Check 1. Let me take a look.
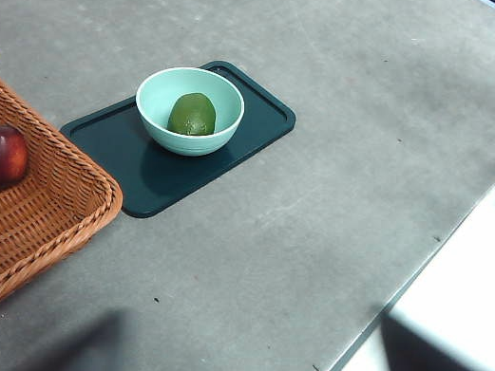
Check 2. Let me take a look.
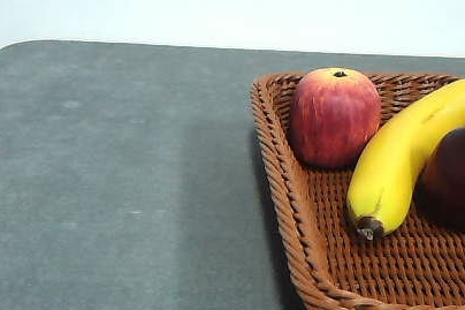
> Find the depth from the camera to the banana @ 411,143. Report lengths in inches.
14.5 inches.
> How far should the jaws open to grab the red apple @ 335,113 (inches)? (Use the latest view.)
2.6 inches.
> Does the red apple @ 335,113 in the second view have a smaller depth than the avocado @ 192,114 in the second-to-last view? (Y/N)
Y.
